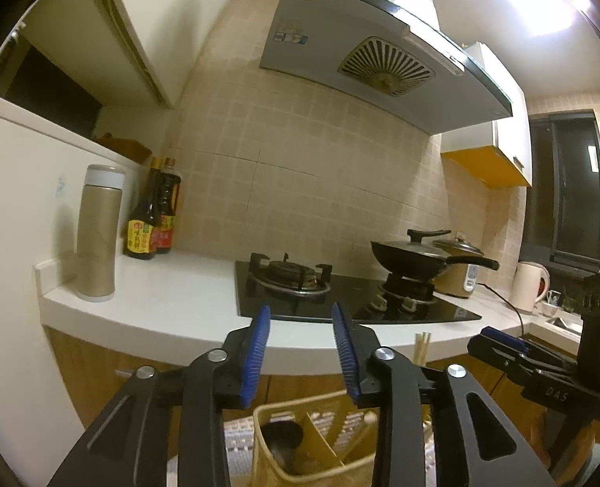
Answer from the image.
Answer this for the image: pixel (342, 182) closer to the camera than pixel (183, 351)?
Nope.
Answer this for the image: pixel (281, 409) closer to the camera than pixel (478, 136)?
Yep.
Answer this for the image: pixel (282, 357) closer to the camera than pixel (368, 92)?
Yep.
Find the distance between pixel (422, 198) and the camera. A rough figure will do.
105 cm.
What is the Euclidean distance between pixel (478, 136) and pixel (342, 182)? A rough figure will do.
71 cm.
